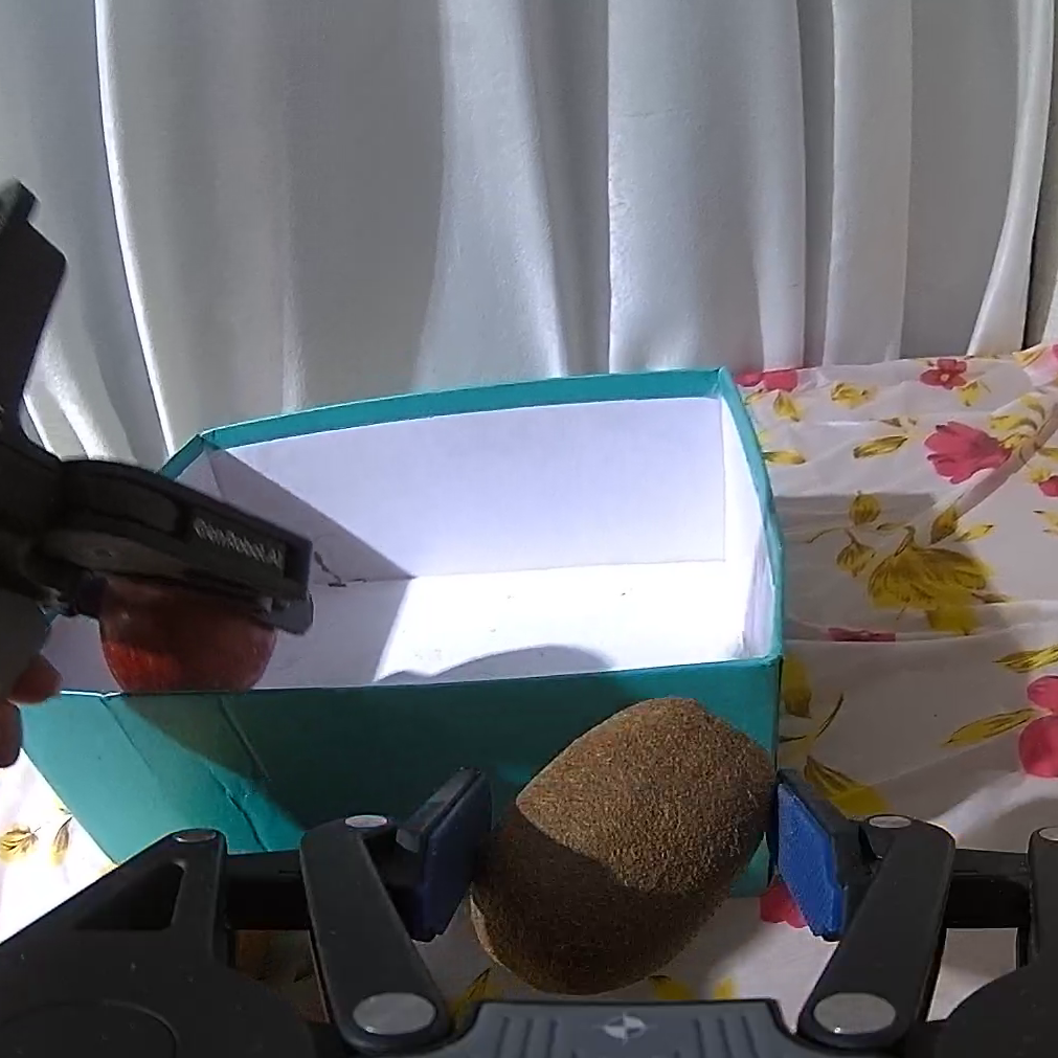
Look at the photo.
Can you tell whether the kiwi is broader than 2 cm? Answer yes or no.
yes
Tell me the distance from the viewpoint to the kiwi.
About 11.8 cm from the camera.
Compute the depth of the teal box in camera coordinates.
41.8 cm or so.
